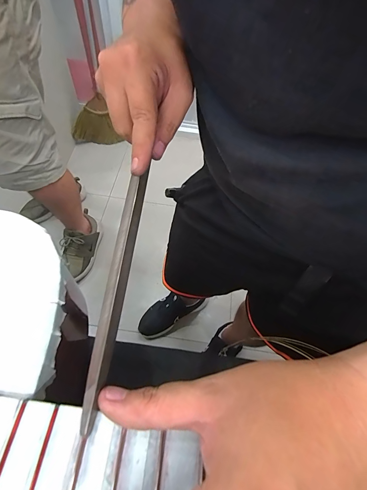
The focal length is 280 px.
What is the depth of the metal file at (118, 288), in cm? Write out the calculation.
Opposite edges: (140, 176), (84, 438)
True size ≈ 17.1 cm
Apparent size = sqrt((140 - 84)^2 + (438 - 176)^2) = 268 px
Depth = focal length * true size / apparent size = 280 * 17.1 / 268 = 17.9 cm
